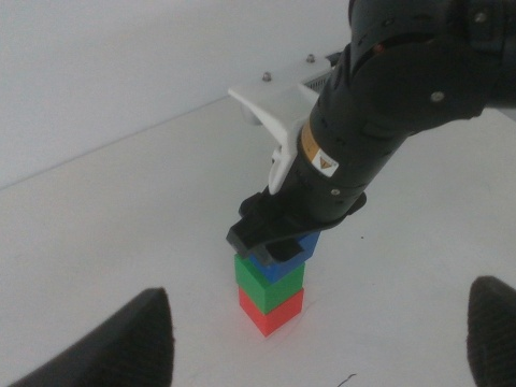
**What about the green cube located at (267, 294), within 0.17 meters of the jaw tips? Yes or no?**
No

